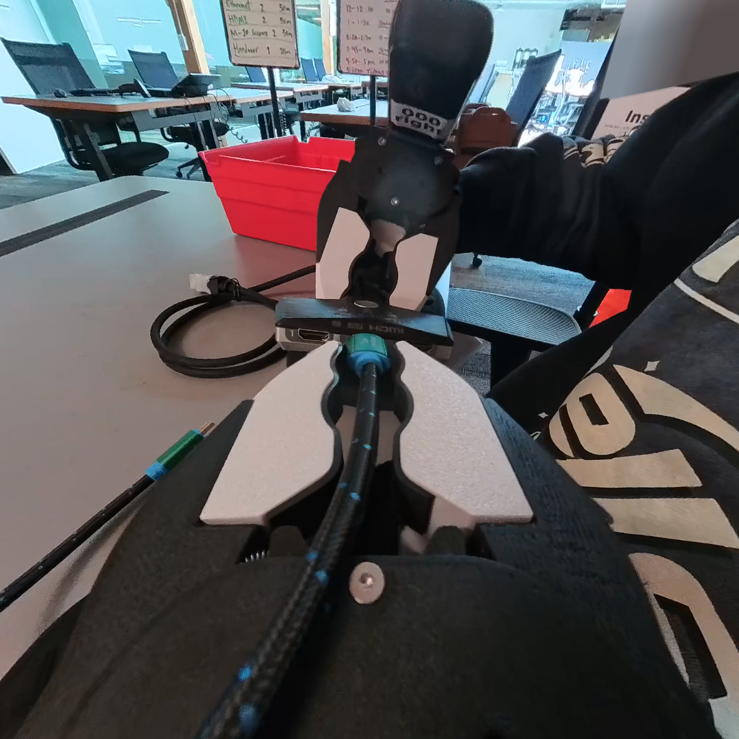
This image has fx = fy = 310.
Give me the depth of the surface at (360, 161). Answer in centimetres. 20.7 centimetres
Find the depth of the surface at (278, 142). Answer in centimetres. 51.0 centimetres
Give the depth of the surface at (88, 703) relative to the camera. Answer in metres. 0.038 metres
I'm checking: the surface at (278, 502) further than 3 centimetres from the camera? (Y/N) Y
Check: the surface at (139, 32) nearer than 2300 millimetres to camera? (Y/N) N
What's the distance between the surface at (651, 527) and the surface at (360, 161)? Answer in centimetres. 25.6 centimetres
